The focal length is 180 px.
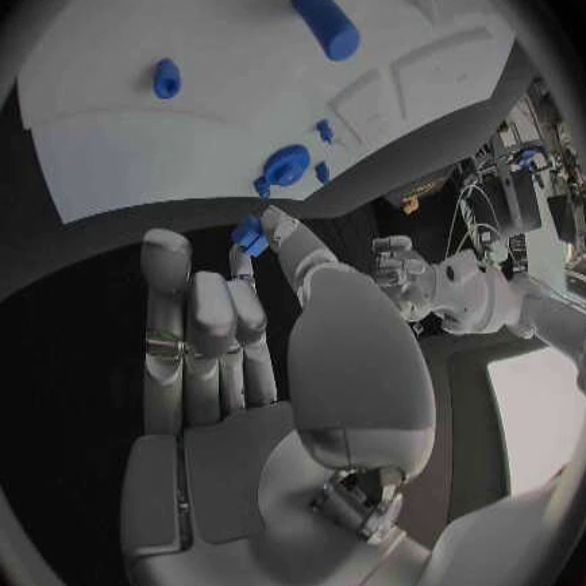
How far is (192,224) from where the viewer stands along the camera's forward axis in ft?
0.899

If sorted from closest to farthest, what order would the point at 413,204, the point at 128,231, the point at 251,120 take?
the point at 251,120
the point at 128,231
the point at 413,204

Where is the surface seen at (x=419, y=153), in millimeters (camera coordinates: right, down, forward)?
(296, -257, 319)

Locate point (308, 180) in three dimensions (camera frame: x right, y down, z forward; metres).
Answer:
(0.029, -0.157, 0.294)

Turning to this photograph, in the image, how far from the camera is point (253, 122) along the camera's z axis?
0.128 m

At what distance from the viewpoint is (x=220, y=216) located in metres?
0.303

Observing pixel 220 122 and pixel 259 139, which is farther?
pixel 259 139

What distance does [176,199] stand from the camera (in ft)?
0.576

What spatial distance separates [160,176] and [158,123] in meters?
0.057

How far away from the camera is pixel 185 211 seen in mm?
222

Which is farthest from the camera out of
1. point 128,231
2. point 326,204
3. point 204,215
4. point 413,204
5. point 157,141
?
point 413,204

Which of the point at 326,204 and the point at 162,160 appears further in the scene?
the point at 326,204

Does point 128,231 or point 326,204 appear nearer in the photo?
point 128,231

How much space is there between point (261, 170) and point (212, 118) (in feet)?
0.348

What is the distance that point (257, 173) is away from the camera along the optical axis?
8.33 inches

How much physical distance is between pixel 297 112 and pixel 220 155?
81 mm

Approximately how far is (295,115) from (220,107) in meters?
0.076

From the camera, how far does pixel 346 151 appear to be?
0.239m

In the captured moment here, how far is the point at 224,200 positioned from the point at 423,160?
0.490m

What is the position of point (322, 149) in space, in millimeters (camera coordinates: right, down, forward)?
(41, -153, 213)

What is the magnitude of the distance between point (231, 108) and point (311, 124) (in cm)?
9.4

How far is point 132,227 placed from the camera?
0.177m

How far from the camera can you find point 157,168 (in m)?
0.117
